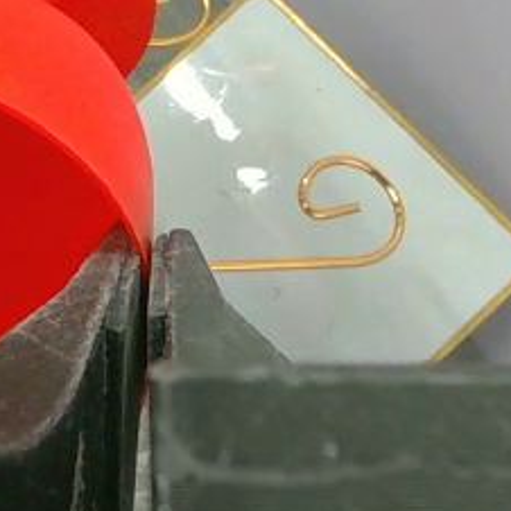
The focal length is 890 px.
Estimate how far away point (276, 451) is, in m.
0.04
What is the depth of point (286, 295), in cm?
65.3
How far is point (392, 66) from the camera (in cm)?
72.1
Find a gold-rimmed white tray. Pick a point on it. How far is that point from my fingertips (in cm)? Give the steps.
Where the fingertips would meet: at (170, 236), depth: about 14.9 cm
Gold-rimmed white tray: at (349, 243), depth: about 65.2 cm
Forward = object depth - fingertip depth = 65.2 - 14.9 = 50.3 cm
Right of the fingertips: about 12.1 cm
Down from the fingertips: about 6.2 cm
Distance = sqrt(forward^2 + right^2 + down^2) = sqrt(50.3^2 + 12.1^2 + 6.2^2) = 52.1 cm
